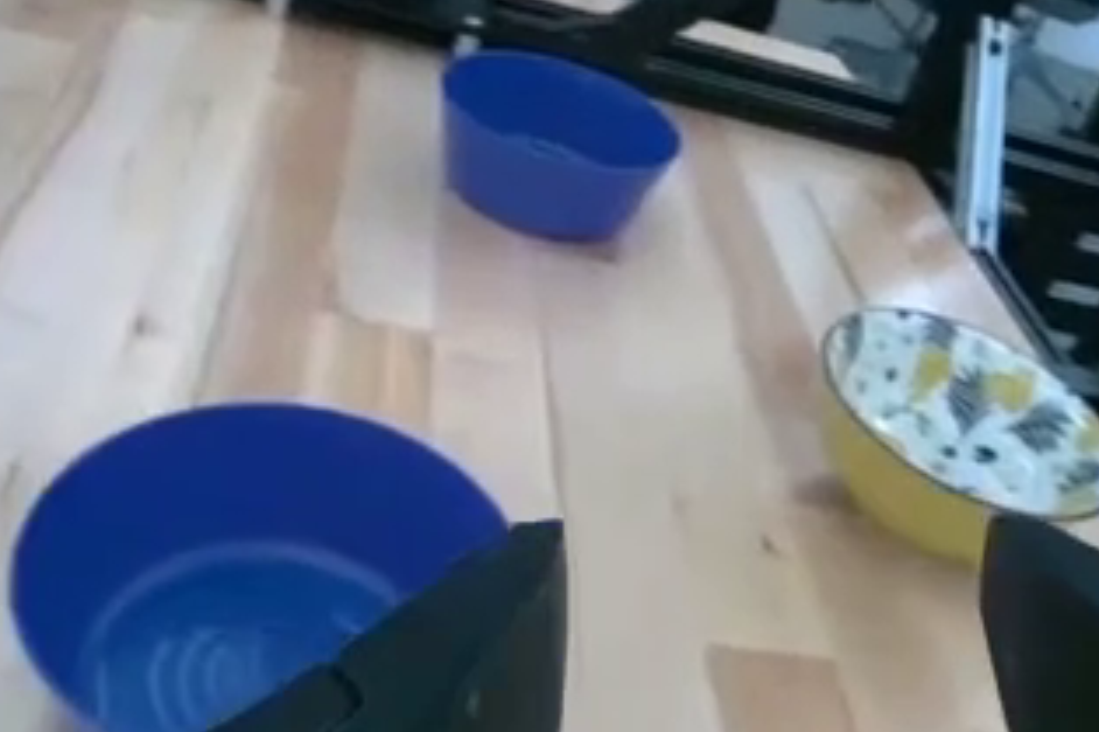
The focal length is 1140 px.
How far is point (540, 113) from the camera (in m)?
0.61
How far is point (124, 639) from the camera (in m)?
0.30
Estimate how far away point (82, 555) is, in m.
0.29
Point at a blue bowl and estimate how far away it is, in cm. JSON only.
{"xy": [250, 523], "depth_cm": 32.6}
